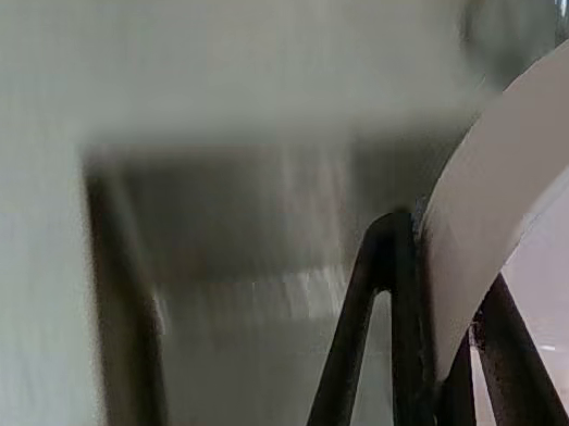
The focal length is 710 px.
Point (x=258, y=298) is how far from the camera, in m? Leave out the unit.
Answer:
0.562
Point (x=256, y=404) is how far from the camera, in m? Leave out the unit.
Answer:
0.546
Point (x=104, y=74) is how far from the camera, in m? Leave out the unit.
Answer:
0.430
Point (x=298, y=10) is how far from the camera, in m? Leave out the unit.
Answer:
0.479
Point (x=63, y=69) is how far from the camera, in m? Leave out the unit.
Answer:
0.430
